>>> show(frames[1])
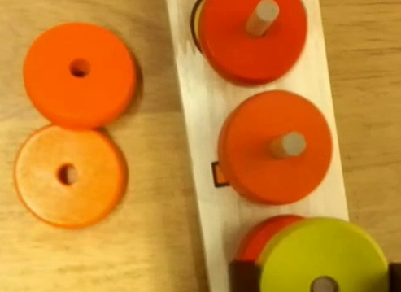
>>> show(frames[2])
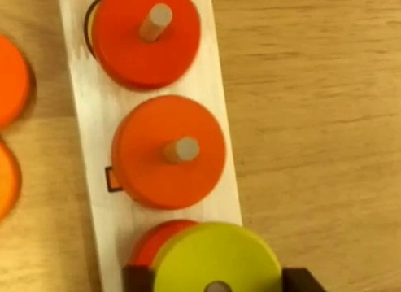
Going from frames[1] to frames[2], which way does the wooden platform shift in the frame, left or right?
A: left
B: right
A

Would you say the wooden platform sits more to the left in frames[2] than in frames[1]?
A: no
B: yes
B

